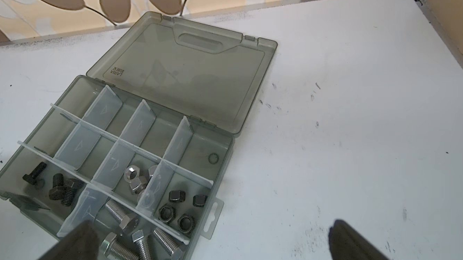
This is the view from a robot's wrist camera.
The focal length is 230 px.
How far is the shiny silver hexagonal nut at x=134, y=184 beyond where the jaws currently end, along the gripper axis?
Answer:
It's 18.8 centimetres.
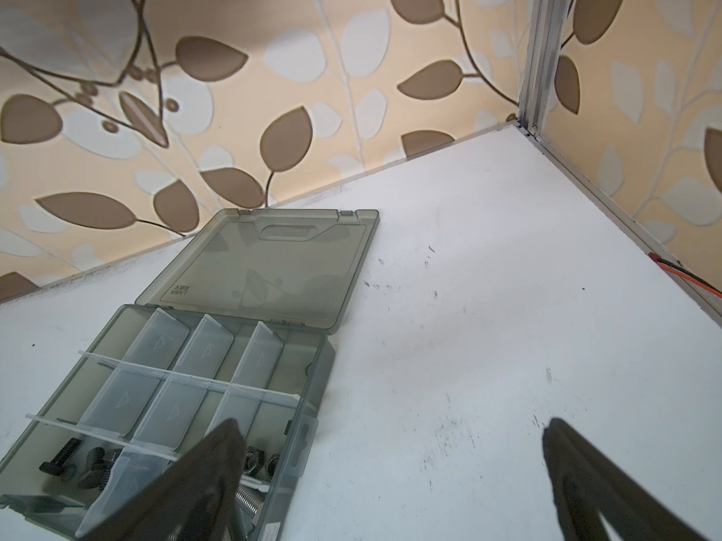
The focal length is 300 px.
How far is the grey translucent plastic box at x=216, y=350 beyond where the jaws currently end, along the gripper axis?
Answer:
It's 21.9 centimetres.
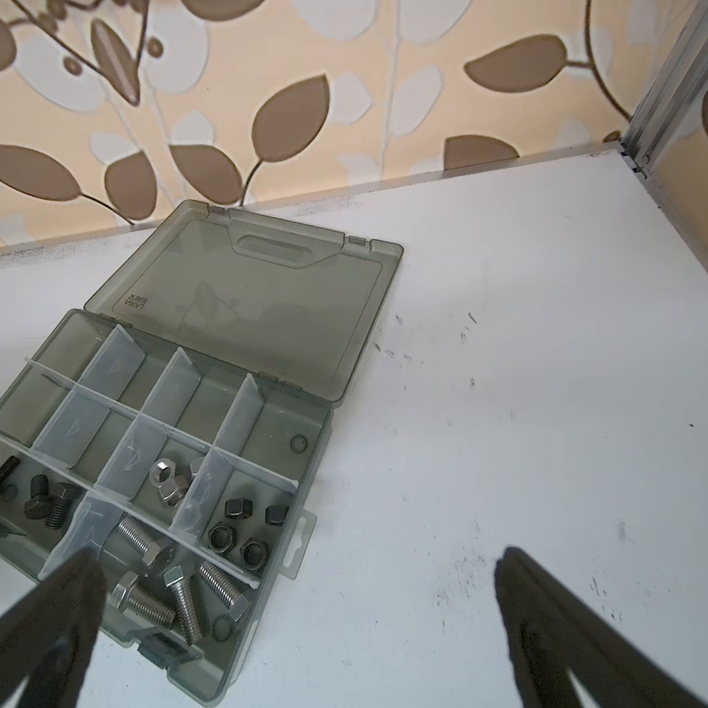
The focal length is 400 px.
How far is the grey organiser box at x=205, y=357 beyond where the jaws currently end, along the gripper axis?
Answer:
It's 26.2 centimetres.
